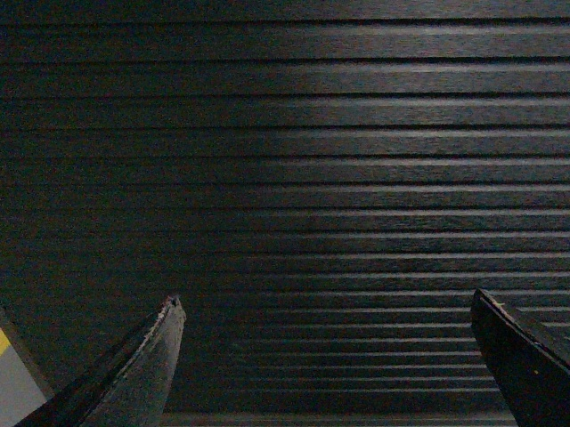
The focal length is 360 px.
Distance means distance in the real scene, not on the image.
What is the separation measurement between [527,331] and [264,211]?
229mm

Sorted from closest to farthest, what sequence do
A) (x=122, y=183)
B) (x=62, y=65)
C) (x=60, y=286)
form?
(x=62, y=65), (x=122, y=183), (x=60, y=286)

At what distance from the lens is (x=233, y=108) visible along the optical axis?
0.25 metres

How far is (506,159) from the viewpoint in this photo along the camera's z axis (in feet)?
0.89

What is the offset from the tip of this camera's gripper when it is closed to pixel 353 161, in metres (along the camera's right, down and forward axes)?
(0.036, -0.068, 0.172)

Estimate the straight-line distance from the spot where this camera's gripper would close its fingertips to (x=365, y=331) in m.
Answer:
0.29

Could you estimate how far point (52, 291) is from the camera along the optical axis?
1.097ft

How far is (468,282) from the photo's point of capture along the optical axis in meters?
0.33

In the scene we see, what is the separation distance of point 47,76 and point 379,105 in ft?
0.75

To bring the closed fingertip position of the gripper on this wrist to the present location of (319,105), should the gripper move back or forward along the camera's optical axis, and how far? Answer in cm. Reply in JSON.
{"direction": "forward", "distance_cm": 15.0}

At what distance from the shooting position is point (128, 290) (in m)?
0.33

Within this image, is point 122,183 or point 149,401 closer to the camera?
point 149,401

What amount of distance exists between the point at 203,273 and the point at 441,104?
0.24 metres

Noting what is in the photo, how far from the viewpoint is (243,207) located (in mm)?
292

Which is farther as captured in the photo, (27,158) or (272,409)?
(272,409)

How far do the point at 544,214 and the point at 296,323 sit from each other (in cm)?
23.9

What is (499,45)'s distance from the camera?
23.1 centimetres

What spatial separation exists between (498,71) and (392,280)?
0.18 meters

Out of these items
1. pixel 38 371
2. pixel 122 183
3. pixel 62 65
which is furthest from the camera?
pixel 38 371

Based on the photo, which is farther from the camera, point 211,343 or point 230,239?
point 211,343

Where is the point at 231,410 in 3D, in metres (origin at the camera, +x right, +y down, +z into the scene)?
(-0.075, 0.227, 0.429)

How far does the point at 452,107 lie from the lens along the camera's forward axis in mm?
251

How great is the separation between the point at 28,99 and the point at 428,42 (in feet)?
0.91

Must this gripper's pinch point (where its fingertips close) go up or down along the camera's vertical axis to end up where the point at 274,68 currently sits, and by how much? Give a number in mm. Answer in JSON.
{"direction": "up", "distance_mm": 125}

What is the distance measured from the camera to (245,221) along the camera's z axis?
29.9 centimetres

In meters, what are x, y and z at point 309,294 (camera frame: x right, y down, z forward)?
(0.015, 0.068, 0.338)

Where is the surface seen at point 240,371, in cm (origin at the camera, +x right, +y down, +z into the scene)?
(-5.7, 16.4, 39.3)
